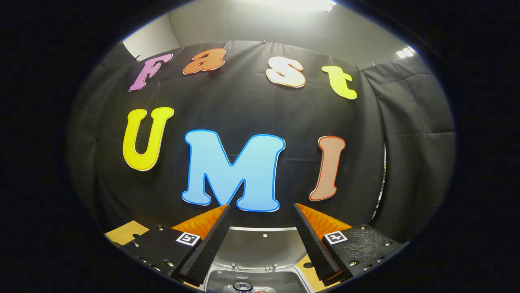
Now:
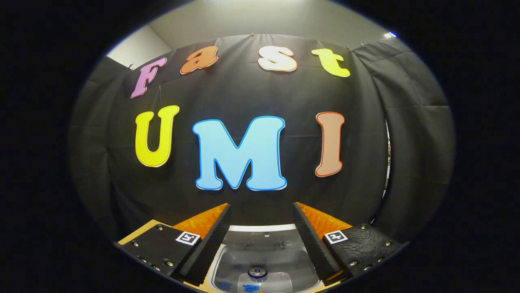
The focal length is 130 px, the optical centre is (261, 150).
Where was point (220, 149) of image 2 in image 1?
[212, 164]
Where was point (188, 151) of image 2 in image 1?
[177, 161]
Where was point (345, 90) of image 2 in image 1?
[349, 113]
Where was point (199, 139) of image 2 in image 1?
[190, 150]
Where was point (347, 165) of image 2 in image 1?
[341, 190]
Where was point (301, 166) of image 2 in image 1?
[296, 189]
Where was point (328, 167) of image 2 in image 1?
[322, 192]
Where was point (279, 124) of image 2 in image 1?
[279, 145]
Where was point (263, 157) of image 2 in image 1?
[257, 178]
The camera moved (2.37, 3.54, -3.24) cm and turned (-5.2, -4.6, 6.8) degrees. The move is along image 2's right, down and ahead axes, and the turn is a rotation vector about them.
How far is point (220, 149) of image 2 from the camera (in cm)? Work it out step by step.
Match in image 1: (212, 164)
Lens distortion: small
With the camera's turn undone = (212, 164) rotated by (5.2, 4.6, -6.8) degrees = (225, 157)
Shift in y = 157 - 149 = 8 px, too small to triangulate
Depth by eye ≈ 44.1 cm
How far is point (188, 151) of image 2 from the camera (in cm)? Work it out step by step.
Match in image 1: (177, 161)
Lens distortion: too large to triangulate
Depth by eye ≈ 45.1 cm
